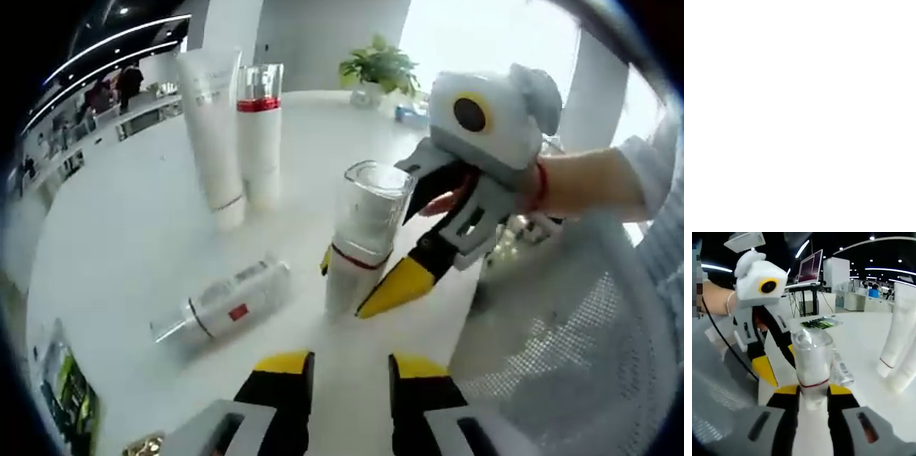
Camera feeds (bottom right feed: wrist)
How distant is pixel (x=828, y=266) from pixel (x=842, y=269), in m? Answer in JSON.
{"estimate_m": 0.680}
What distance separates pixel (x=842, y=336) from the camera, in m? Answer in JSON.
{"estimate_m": 0.314}
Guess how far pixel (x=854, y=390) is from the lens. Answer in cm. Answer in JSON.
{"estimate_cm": 14.7}
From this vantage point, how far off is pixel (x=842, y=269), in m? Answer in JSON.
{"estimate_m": 3.127}
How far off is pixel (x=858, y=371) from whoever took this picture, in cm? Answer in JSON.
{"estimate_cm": 18.3}
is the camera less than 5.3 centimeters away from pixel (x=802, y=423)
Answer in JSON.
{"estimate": false}
